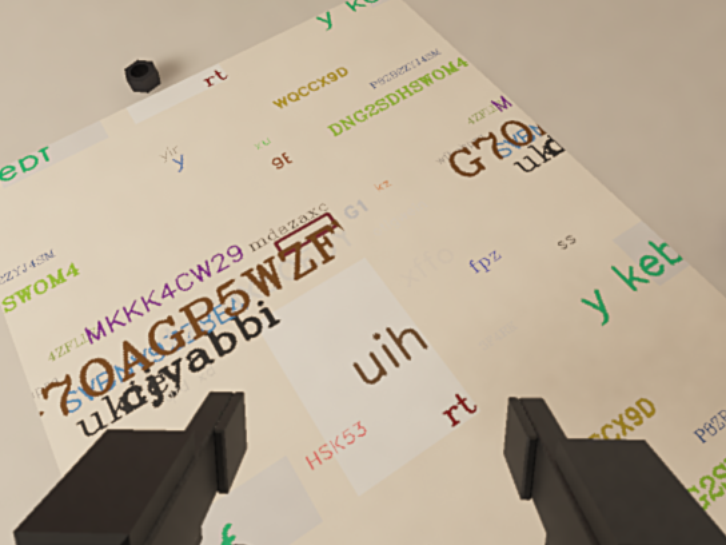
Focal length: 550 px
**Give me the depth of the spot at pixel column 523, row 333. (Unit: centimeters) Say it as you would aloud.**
eighteen centimetres

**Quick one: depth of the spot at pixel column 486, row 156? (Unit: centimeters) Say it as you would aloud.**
twenty-two centimetres

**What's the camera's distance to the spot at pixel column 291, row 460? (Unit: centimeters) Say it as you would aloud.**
seventeen centimetres

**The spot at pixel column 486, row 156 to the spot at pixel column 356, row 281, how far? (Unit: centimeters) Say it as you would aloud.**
seven centimetres

